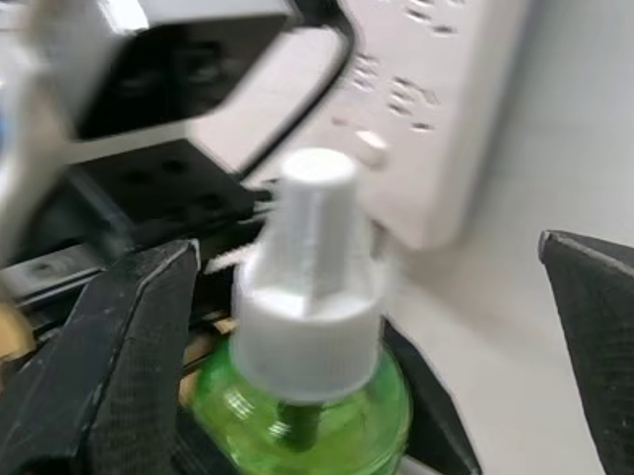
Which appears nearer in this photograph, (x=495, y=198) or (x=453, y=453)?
(x=453, y=453)

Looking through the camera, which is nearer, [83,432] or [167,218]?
[83,432]

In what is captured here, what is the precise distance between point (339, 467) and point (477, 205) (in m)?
0.198

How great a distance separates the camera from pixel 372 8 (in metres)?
0.269

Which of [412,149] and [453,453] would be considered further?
[412,149]

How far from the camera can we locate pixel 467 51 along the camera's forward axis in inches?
9.48

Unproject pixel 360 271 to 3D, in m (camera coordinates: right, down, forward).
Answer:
(0.008, 0.006, 0.118)

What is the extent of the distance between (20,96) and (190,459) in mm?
91

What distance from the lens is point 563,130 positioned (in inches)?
10.15

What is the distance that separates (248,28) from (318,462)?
0.093 metres

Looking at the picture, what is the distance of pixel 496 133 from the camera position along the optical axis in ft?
0.929

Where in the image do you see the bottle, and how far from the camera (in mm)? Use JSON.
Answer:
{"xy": [300, 402], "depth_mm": 126}

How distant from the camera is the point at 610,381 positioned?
83 mm

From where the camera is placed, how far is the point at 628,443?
0.079 metres

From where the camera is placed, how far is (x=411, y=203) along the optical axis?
295 millimetres

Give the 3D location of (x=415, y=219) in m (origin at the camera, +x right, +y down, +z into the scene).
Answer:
(0.047, -0.009, 0.297)

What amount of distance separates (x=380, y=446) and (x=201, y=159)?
93 millimetres

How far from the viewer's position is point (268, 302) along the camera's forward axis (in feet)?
0.384
